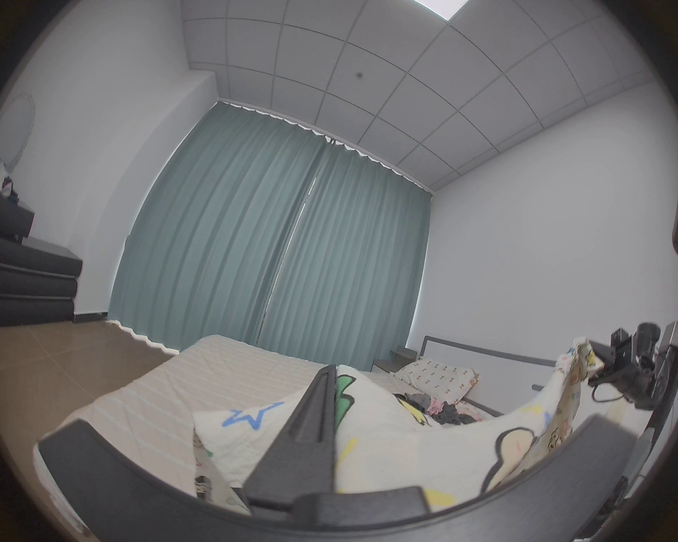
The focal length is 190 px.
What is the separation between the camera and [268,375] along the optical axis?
943 mm

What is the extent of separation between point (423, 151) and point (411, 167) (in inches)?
12.73

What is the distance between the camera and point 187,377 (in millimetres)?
583

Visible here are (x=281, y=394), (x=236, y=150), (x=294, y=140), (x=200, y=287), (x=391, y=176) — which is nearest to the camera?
(x=281, y=394)

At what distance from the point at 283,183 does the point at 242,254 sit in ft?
2.850

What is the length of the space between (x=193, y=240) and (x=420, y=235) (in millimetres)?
2665

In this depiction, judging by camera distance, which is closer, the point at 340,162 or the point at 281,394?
the point at 281,394

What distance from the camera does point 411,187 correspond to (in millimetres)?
2456

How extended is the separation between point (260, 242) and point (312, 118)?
167.4 centimetres

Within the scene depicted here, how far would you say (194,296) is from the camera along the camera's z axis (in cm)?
145.1

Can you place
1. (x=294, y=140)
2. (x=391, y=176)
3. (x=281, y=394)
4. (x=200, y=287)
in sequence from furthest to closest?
1. (x=391, y=176)
2. (x=294, y=140)
3. (x=200, y=287)
4. (x=281, y=394)

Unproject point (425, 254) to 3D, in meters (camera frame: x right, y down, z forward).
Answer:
(1.169, -0.220, 2.380)

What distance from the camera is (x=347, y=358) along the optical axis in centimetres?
185.3

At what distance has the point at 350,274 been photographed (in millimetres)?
1980

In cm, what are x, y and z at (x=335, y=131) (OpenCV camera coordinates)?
(-3.4, -177.5, 202.5)

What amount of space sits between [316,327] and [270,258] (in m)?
0.807

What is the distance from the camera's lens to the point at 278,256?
1756 mm

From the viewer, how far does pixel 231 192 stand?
5.418ft

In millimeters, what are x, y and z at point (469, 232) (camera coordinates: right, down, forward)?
(1416, -423, 1755)

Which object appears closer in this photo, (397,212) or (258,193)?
(258,193)

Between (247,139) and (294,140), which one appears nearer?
(247,139)

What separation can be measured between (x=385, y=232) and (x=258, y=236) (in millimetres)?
1433

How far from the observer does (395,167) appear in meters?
2.353
